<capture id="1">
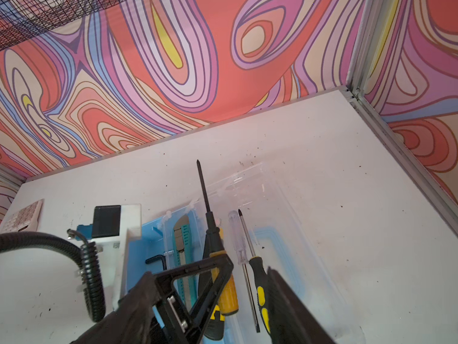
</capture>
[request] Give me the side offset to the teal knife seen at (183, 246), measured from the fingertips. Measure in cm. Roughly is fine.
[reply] Roughly 4 centimetres left for the teal knife seen at (183, 246).
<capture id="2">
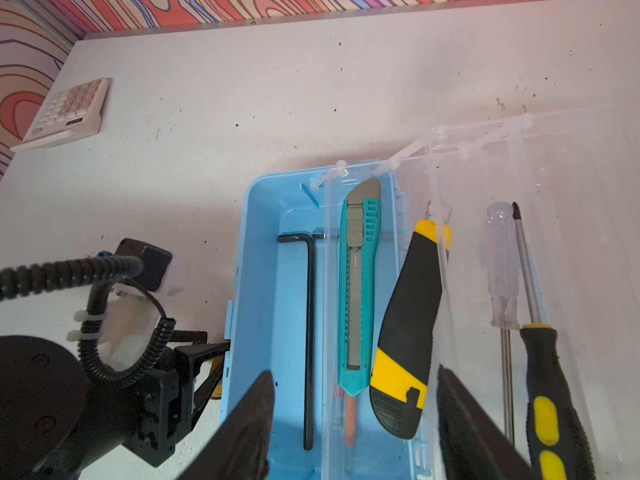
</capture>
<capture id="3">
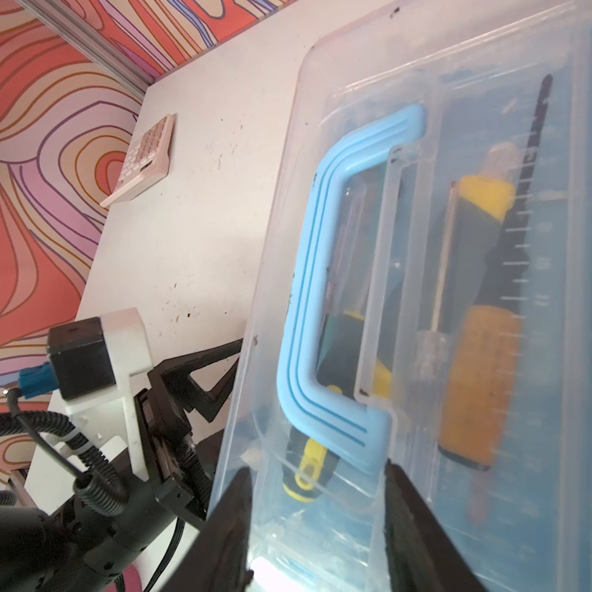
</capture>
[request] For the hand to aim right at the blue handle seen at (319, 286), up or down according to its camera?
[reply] Move up in the image.
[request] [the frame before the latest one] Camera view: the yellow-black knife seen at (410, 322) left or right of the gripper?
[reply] Right, judging by the image.
